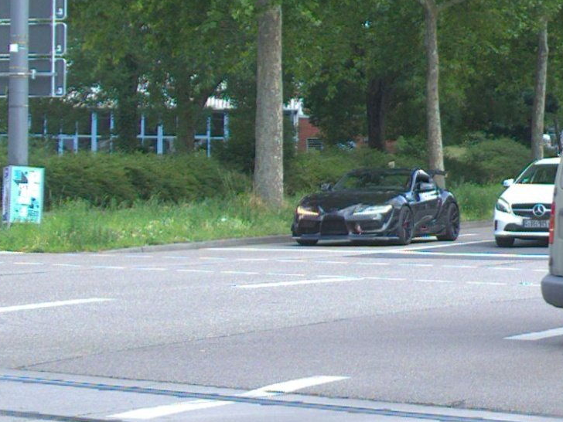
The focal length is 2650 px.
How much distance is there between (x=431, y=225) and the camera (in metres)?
43.3

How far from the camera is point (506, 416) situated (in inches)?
580

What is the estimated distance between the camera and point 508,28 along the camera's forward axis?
6794cm

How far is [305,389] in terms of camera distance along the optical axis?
16.0 m

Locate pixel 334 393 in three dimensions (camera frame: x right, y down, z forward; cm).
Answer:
(31, 108, 1582)

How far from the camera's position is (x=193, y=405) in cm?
1523

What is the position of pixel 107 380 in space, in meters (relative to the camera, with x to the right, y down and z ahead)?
(-1.09, 1.05, 16.69)

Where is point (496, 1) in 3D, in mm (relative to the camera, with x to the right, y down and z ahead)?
(5472, -5300, 67369)

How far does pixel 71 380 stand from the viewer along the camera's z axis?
16.7 m

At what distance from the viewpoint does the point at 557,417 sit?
14605 mm

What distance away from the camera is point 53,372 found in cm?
1717

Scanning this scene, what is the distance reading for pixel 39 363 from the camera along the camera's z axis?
697 inches
